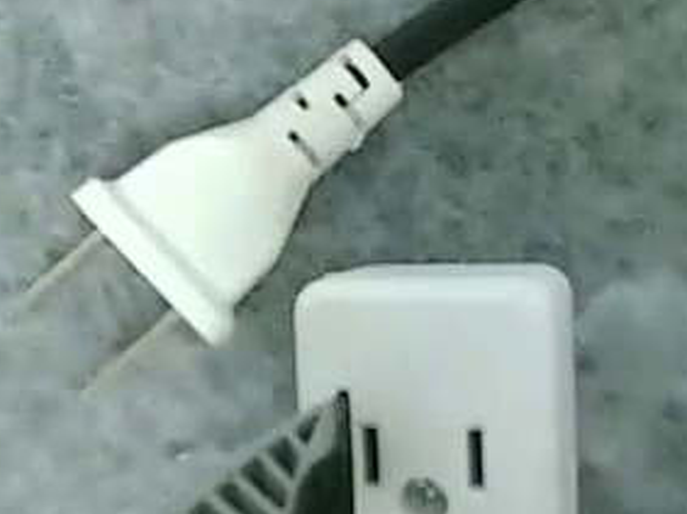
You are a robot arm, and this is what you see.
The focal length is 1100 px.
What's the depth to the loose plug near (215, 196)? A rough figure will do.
13 cm
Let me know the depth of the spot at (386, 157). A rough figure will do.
14 cm
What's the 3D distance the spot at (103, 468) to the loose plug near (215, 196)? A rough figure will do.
4 cm
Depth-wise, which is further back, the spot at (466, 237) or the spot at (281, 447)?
the spot at (466, 237)
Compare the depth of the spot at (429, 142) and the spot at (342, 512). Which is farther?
the spot at (429, 142)
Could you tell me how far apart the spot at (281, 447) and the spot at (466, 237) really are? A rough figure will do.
4 cm
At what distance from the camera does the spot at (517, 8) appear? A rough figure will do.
14 cm
